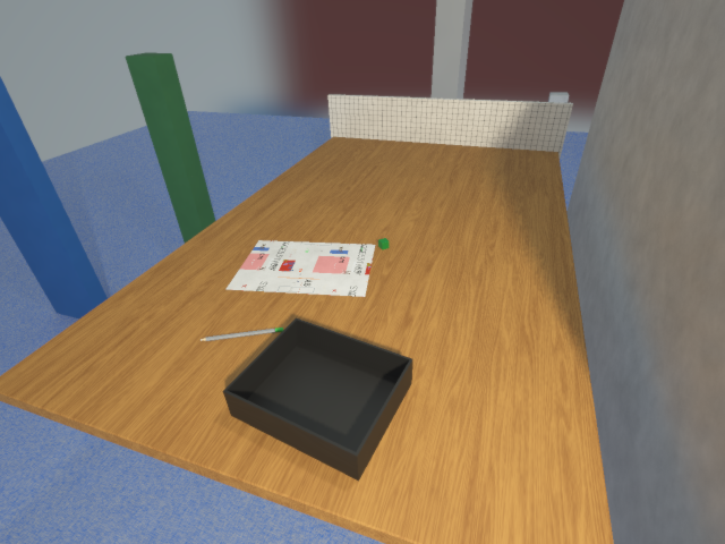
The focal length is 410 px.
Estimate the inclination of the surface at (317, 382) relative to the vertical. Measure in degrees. 90
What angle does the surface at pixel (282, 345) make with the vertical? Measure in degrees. 0
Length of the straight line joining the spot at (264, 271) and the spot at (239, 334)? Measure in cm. 21.4
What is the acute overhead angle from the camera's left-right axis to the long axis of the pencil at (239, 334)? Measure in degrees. 9
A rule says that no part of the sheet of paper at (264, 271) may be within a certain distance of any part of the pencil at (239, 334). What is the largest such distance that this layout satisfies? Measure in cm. 11.1
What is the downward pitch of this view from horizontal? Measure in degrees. 34
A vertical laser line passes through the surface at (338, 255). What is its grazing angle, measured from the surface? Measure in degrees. 90
